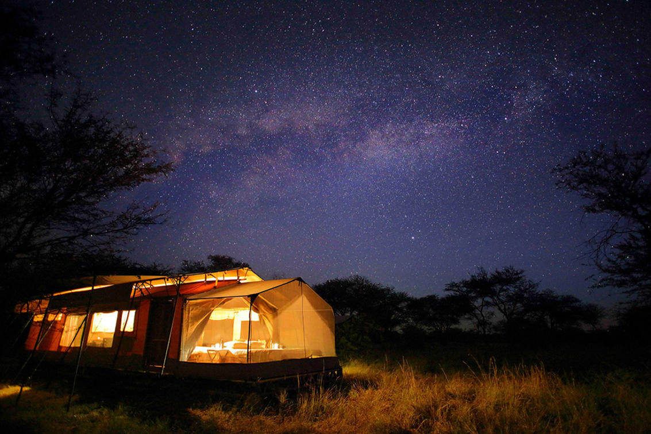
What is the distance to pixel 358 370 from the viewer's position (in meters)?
10.4

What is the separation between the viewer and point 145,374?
889cm

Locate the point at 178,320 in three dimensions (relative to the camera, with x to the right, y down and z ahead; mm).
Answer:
(-3892, 2729, 9562)

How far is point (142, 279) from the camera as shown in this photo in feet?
32.0

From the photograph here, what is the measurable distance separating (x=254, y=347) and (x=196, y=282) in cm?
328

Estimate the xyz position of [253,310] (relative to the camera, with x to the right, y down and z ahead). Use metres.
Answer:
(-1.84, 2.39, 9.23)

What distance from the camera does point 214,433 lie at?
15.1ft

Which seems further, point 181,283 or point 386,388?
point 181,283

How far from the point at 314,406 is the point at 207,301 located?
4836 mm

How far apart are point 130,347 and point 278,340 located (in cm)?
414

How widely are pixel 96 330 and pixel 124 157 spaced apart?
6479 millimetres

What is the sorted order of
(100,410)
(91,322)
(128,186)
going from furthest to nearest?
(91,322)
(128,186)
(100,410)

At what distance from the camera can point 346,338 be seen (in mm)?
13117

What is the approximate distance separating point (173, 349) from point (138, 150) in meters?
4.97

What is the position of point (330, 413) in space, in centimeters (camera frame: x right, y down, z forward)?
(7, 288, 531)

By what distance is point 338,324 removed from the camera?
1349 centimetres

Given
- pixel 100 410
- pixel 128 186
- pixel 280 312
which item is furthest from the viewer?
pixel 280 312

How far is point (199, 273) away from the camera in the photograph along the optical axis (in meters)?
9.87

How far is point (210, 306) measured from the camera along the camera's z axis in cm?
933

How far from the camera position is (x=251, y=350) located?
815 cm

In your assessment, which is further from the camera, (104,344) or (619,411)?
(104,344)

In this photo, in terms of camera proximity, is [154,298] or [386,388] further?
[154,298]

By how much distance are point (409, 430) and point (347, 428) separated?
0.79 metres
